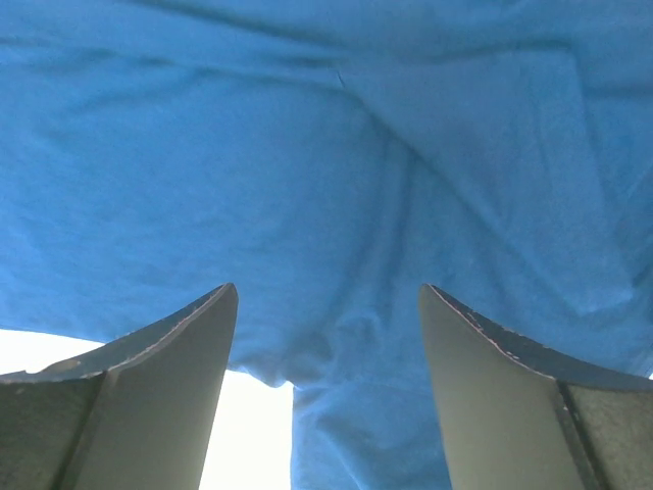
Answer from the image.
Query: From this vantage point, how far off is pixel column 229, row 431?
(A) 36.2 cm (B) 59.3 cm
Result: (A)
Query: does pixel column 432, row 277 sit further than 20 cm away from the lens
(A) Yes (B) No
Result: (A)
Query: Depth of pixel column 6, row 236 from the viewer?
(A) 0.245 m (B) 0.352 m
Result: (B)
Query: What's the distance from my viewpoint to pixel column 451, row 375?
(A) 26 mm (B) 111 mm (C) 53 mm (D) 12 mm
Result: (B)
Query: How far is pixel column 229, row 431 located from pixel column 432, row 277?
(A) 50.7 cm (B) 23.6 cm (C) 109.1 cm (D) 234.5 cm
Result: (B)
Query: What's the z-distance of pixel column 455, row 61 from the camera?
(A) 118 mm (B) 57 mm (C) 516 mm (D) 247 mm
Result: (D)
